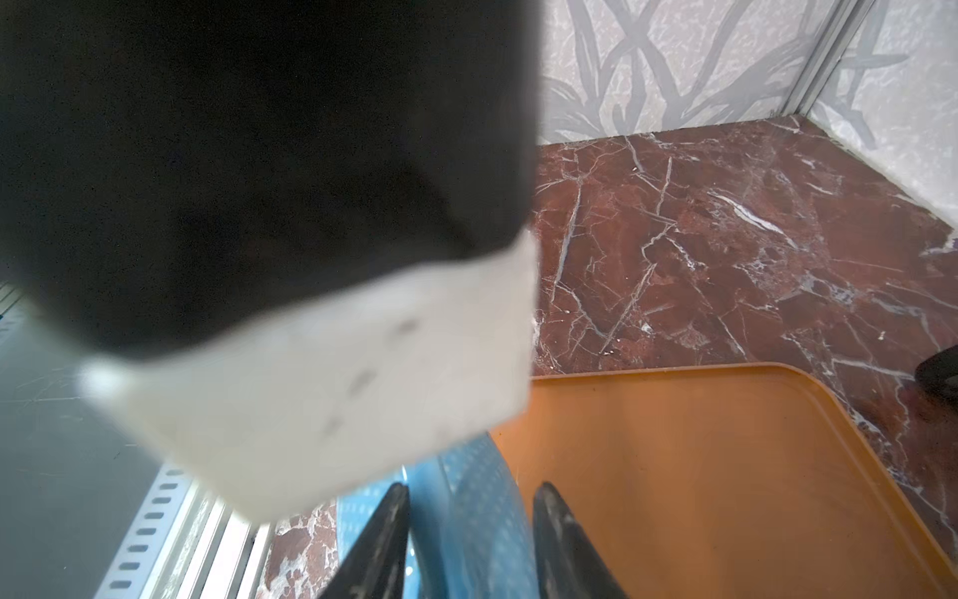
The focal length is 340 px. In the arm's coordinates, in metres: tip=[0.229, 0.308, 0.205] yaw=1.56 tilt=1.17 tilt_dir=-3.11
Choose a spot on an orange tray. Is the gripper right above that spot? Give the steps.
Orange tray: pixel (726, 487)
Spot straight below the gripper: (469, 509)
Error right in the image: about 0.179 m
Error up in the image: about 0.039 m
Image right, in the arm's axes = (cos(yaw), sin(yaw)) = (cos(1.56), sin(1.56)) = (0.011, 1.000)
Image up, in the arm's axes = (-sin(yaw), cos(yaw)) = (-1.000, 0.011)
Move = error right * image right + error up * image up = 0.179 * (0.011, 1.000) + 0.039 * (-1.000, 0.011) = (-0.037, 0.179) m
New position = tip + move = (0.229, 0.308) + (-0.037, 0.179) = (0.192, 0.487) m
Length of the move = sqrt((-0.037)^2 + 0.179^2) = 0.183 m
Lined up (within 0.02 m)? 0.183 >= 0.02, so no
